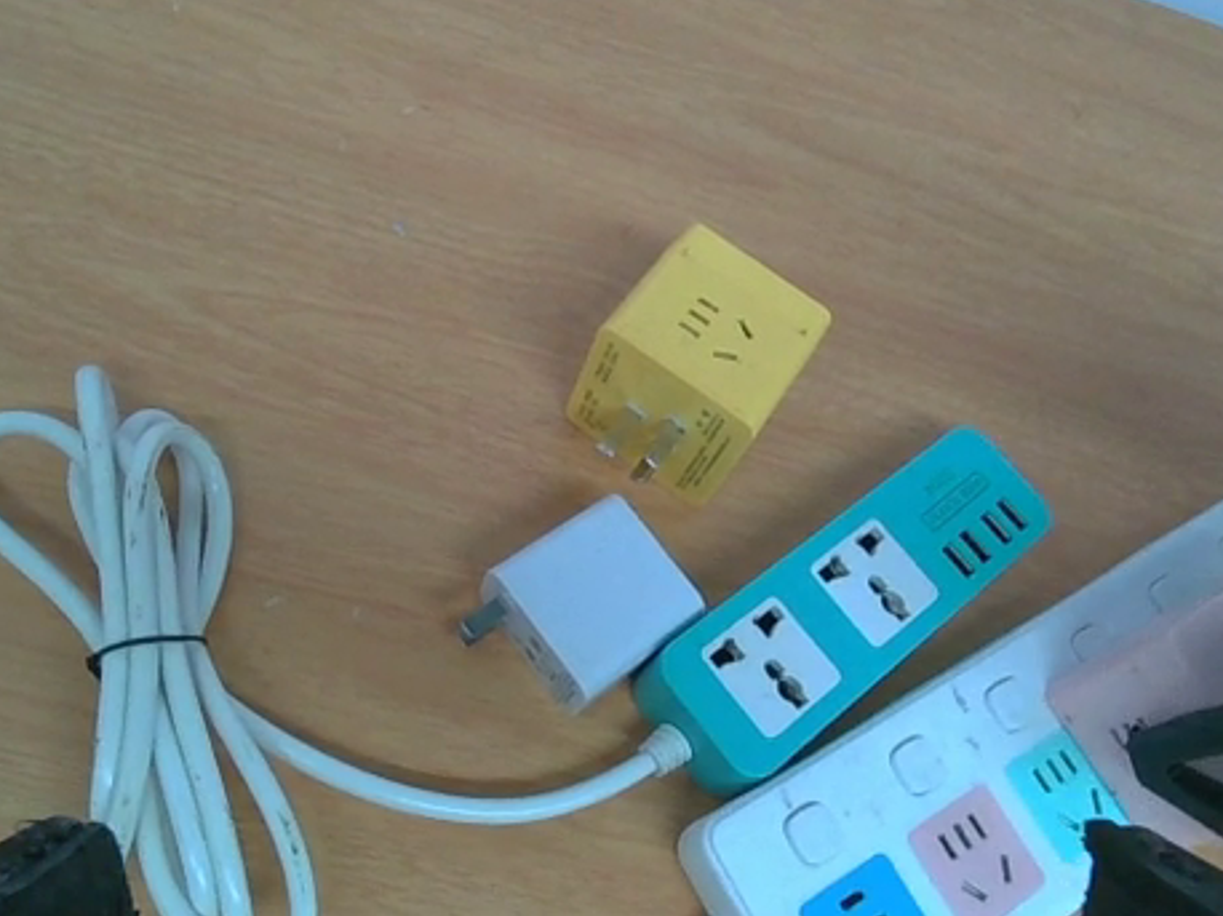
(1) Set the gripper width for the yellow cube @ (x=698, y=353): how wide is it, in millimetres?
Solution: 58 millimetres
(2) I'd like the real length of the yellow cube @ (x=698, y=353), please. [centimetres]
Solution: 8.2 centimetres
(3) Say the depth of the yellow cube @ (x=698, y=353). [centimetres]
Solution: 32.7 centimetres
